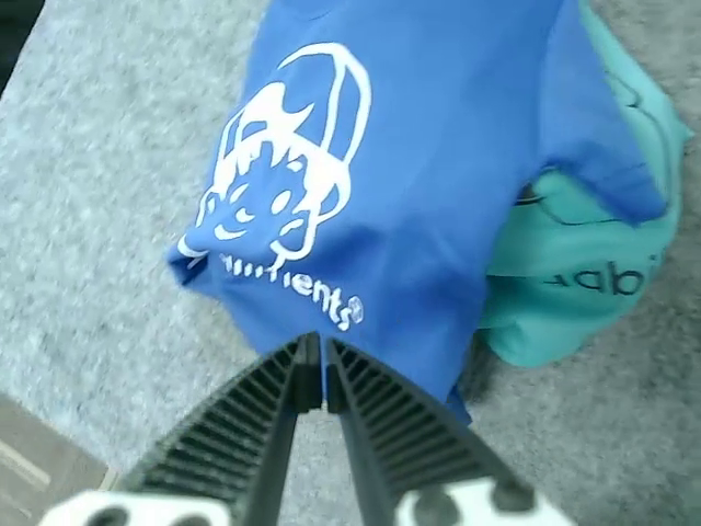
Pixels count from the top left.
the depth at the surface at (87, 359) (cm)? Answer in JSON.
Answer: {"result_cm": 32.9}
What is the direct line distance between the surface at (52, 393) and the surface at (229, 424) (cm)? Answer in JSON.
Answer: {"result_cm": 30.0}
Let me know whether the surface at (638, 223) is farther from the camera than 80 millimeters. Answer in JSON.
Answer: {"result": true}
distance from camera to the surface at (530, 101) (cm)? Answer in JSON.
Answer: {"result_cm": 17.0}
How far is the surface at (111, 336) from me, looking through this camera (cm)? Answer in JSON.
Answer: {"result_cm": 32.8}
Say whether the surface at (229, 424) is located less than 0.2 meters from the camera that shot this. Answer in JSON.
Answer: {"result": true}
